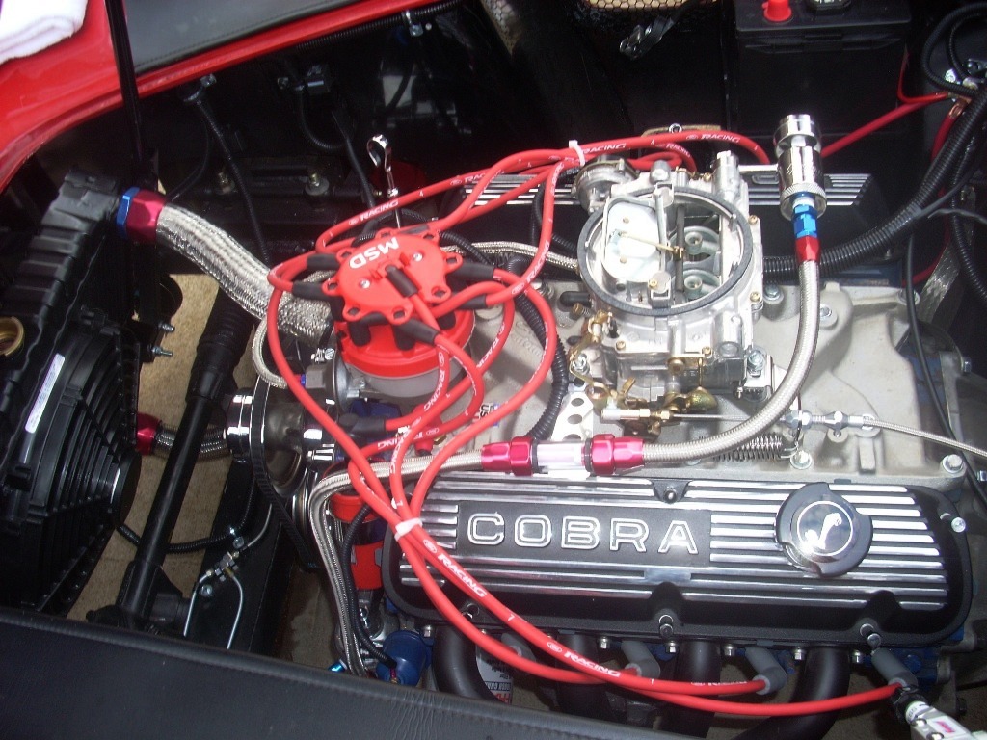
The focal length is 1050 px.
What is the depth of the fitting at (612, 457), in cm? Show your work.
Opposite edges: (587, 454), (644, 455)
True size ≈ 4.5 cm
Apparent size = √((644 − 587)² + (455 − 454)²) = 57 px
Distance = focal length × true size / apparent size = 1050 × 4.5 / 57 = 82.9 cm
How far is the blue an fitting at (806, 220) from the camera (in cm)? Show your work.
Opposite edges: (804, 196), (804, 237)
True size ≈ 3.5 cm
Apparent size = 237 − 196 = 41 px
Distance = focal length × true size / apparent size = 1050 × 3.5 / 41 = 89.6 cm
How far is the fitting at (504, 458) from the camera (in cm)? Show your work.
Opposite edges: (480, 456), (533, 456)
True size ≈ 4.4 cm
Apparent size = 533 − 480 = 53 px
Distance = focal length × true size / apparent size = 1050 × 4.4 / 53 = 87.2 cm
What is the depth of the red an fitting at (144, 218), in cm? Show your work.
Opposite edges: (146, 189), (133, 239)
True size ≈ 5.4 cm
Apparent size = √((146 − 133)² + (239 − 189)²) = 52 px
Distance = focal length × true size / apparent size = 1050 × 5.4 / 52 = 109.0 cm
